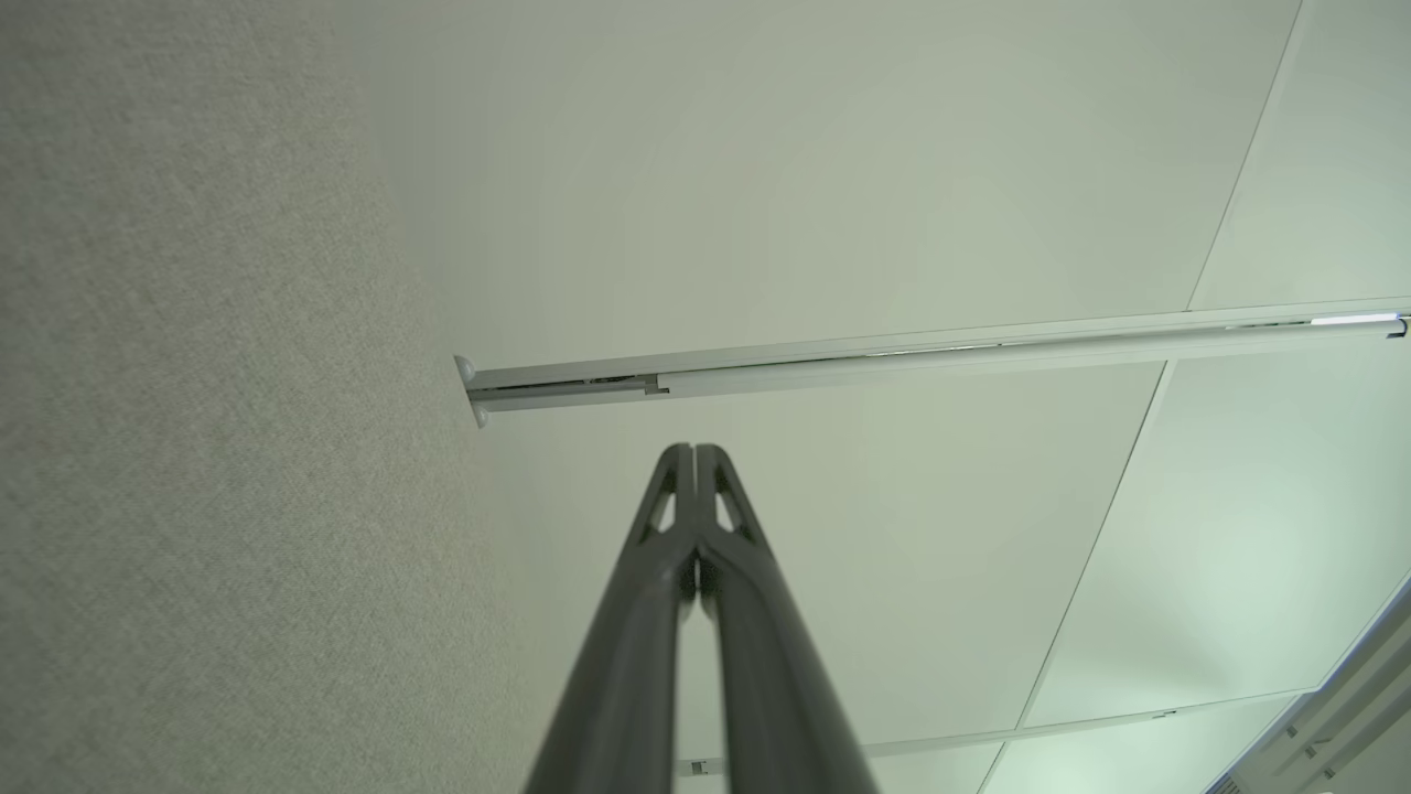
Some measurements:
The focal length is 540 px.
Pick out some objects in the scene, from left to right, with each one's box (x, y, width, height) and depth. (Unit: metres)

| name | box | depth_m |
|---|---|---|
| white partition panel | [343, 0, 954, 368] | 0.630 |
| white partition panel | [480, 365, 680, 394] | 0.971 |
| white partition panel | [985, 700, 304, 94] | 1.435 |
| white partition panel | [1026, 341, 385, 384] | 0.990 |

